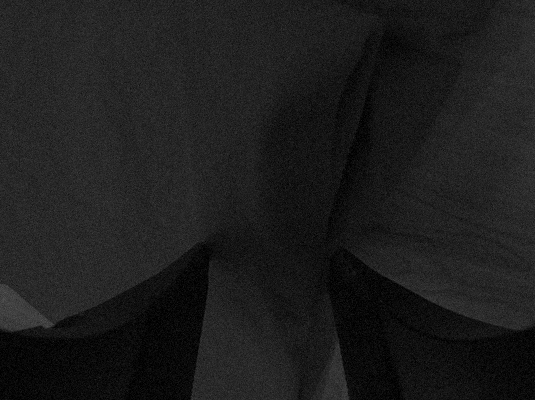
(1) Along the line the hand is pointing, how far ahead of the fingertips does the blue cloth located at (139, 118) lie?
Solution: Approx. 0.035 m.
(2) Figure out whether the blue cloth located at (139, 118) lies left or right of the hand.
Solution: Left.
